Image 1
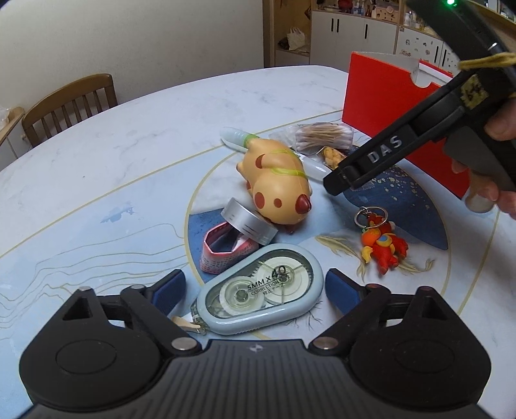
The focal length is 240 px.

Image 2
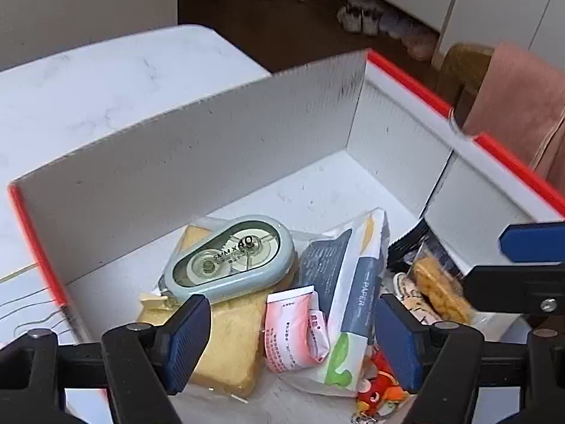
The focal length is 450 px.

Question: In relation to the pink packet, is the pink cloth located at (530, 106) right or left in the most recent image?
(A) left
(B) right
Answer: (B)

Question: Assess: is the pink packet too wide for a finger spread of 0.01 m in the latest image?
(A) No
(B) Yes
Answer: (B)

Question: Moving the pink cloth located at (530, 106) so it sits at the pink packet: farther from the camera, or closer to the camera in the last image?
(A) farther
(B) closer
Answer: (B)

